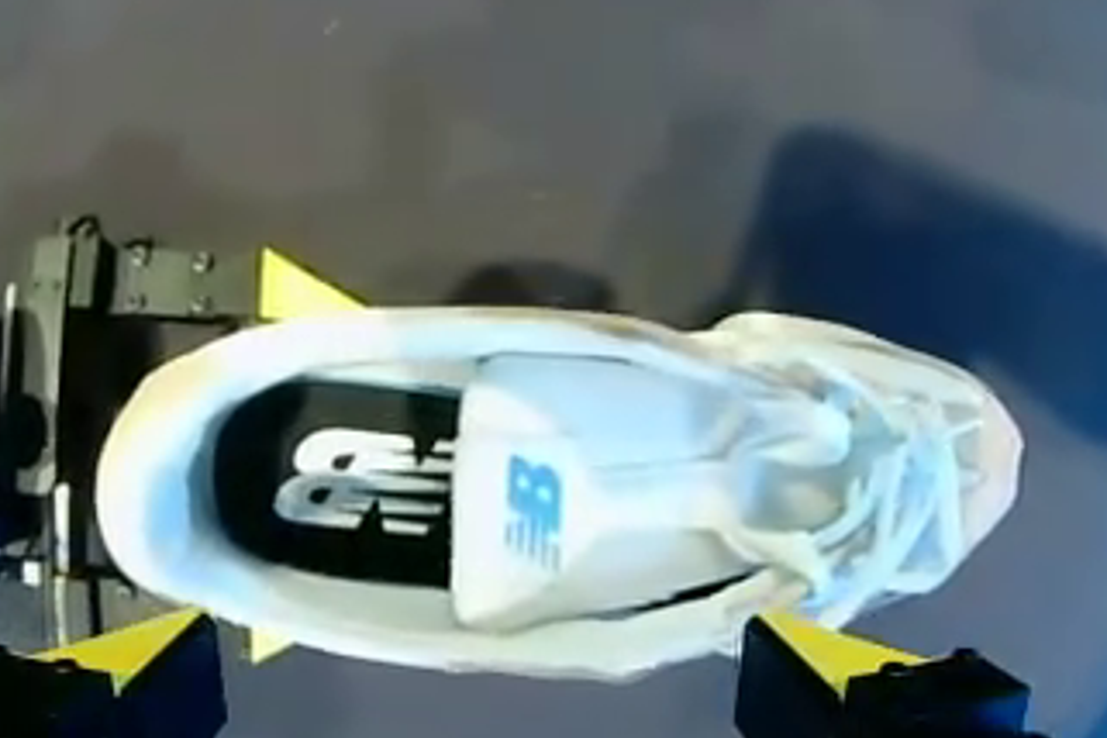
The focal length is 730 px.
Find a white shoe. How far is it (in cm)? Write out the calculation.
Location: (460, 491)
Edge pixels: (554, 673), (561, 311)
Span in pixels = sqrt((561 - 554)^2 + (673 - 311)^2) = 362 px
Physical span: about 8.2 cm
Depth = focal length * physical span / span in pixels = 730 * 8.2 / 362 = 16.5 cm
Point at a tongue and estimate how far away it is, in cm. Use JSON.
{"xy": [591, 501], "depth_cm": 16.4}
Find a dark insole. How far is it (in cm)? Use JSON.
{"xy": [332, 474], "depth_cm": 20.6}
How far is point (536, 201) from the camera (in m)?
0.251
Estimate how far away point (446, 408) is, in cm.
21.2
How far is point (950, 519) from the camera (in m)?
0.174
